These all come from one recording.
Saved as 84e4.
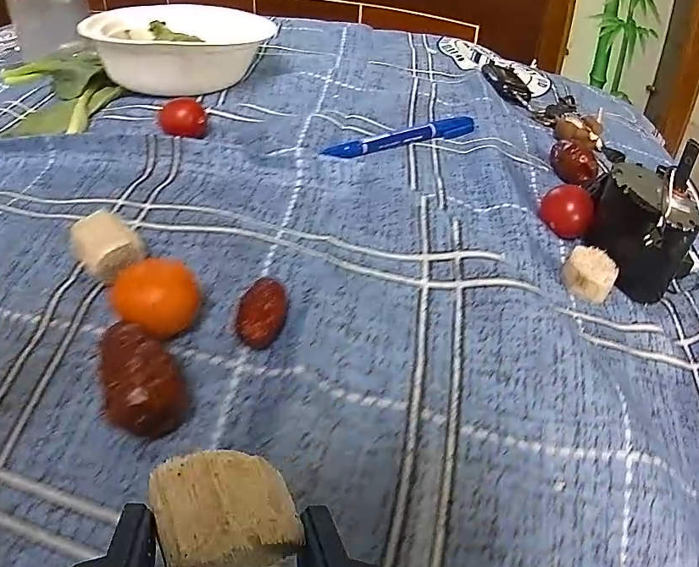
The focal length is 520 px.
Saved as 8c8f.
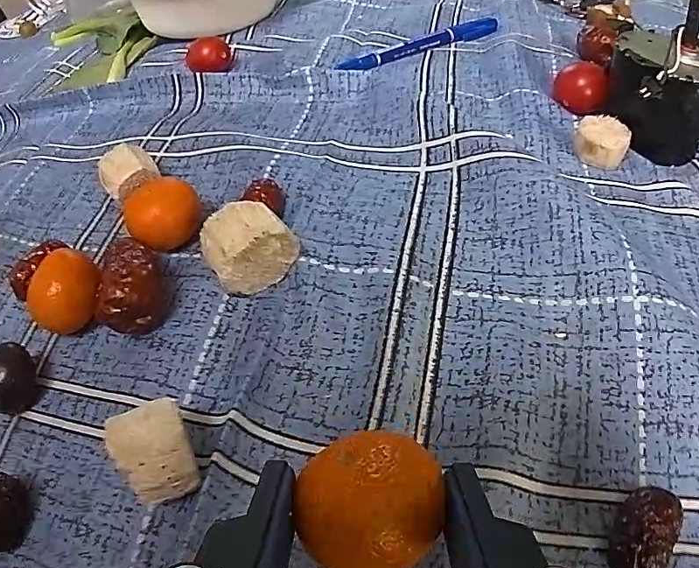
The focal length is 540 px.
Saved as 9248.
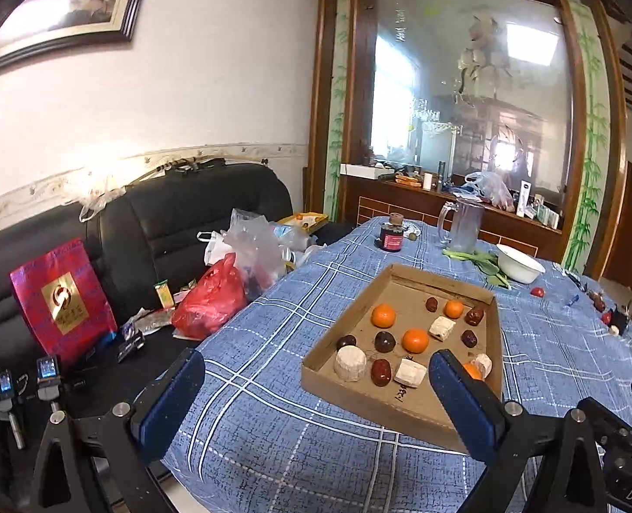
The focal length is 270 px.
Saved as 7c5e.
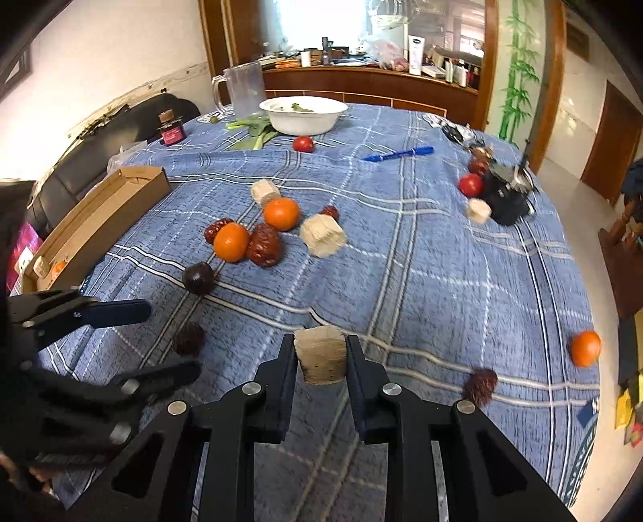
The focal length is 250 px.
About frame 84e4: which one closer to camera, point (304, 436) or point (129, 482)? Point (129, 482) is closer.
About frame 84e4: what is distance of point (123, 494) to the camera Around 0.140 m.
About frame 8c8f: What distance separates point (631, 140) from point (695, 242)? Approximately 0.065 m.
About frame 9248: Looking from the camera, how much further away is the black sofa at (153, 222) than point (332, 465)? Approximately 0.740 m.
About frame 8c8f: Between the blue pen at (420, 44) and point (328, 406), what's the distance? ~0.264 m
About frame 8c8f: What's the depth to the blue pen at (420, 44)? That's 0.330 m.
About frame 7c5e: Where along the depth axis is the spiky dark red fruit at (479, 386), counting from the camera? 0.115 m.
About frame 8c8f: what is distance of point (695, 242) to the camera Around 0.200 m.
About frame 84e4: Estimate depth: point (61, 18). It's 0.389 m away.
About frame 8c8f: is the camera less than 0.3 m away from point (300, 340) yes
